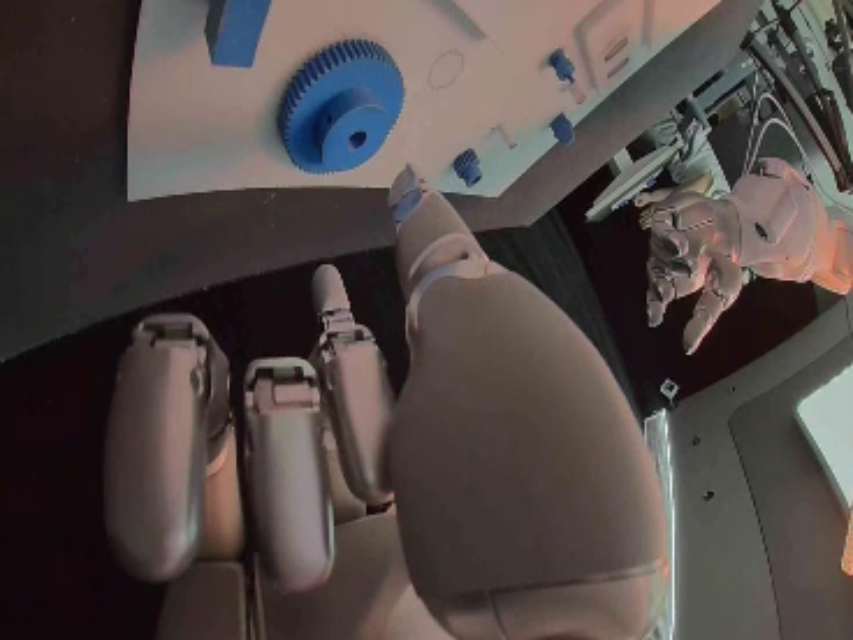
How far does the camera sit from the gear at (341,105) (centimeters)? Looks like 11.2 centimeters.
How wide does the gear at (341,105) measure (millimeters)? Probably around 56 millimeters.
